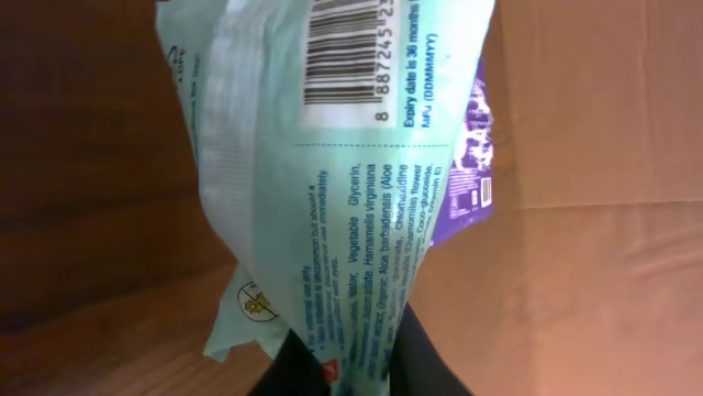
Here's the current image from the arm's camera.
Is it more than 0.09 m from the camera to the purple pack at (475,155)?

Yes

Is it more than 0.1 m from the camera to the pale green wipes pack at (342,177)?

No

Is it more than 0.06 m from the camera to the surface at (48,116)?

Yes

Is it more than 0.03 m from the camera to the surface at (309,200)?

Yes

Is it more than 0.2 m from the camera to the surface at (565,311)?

Yes

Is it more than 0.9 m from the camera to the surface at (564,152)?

No

